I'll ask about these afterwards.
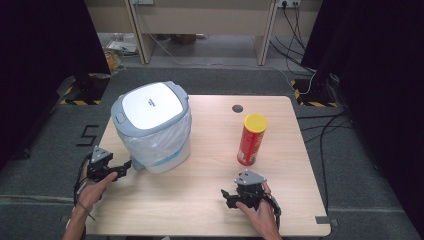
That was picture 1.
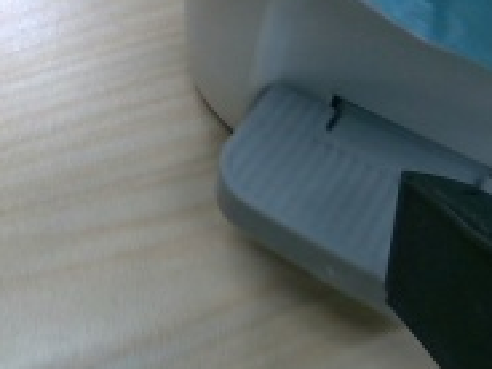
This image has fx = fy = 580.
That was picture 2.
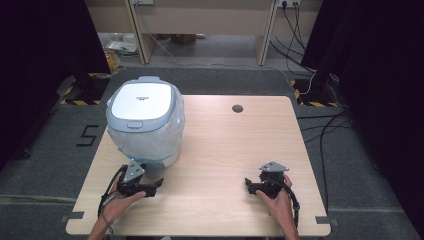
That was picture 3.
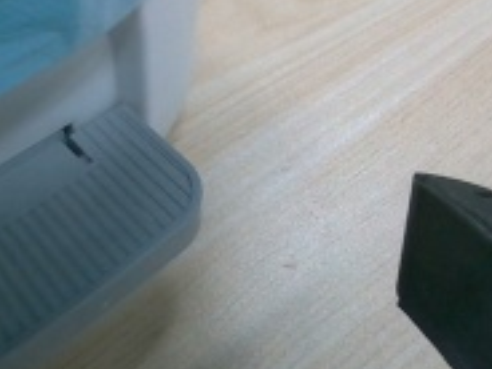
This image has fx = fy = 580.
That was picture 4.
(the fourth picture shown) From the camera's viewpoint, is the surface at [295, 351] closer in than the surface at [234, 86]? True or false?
true
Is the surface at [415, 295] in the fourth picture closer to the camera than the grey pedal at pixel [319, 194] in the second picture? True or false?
true
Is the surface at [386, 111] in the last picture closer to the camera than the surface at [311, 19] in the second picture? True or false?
false
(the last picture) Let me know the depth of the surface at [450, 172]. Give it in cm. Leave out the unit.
18.1
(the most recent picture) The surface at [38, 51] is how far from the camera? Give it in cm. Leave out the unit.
9.3
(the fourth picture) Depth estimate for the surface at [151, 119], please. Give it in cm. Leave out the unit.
15.2
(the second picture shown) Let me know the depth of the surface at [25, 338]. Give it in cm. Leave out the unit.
13.7
